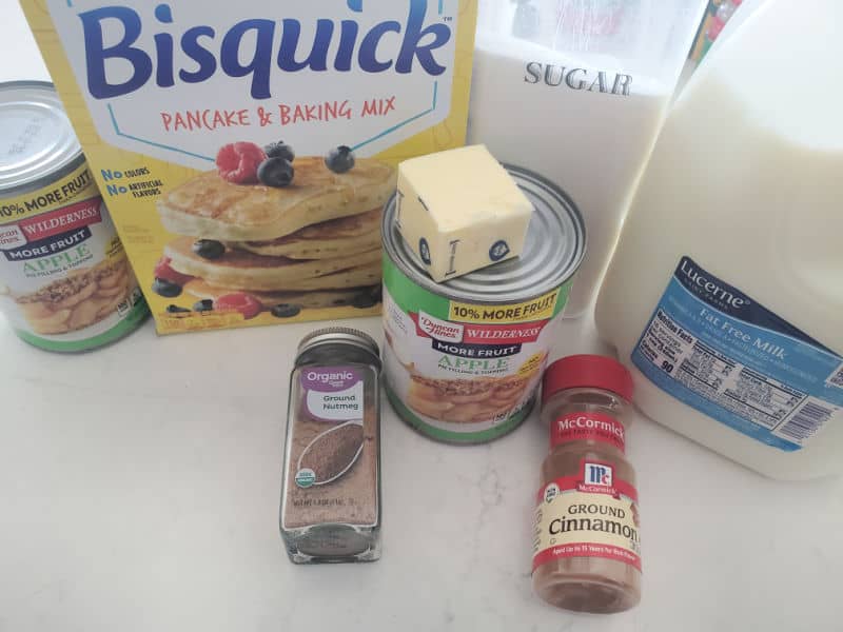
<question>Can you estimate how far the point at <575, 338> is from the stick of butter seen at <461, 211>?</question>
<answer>15.0 centimetres</answer>
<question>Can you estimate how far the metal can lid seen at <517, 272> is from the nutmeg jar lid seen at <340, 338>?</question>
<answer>9.4 centimetres</answer>
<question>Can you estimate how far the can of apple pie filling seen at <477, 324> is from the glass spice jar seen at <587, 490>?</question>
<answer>8.2 centimetres</answer>
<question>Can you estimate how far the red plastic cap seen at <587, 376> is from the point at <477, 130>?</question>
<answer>11.3 centimetres</answer>
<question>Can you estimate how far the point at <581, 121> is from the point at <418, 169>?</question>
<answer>7.6 centimetres</answer>
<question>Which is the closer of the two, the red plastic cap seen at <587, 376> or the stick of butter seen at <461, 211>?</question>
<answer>the stick of butter</answer>
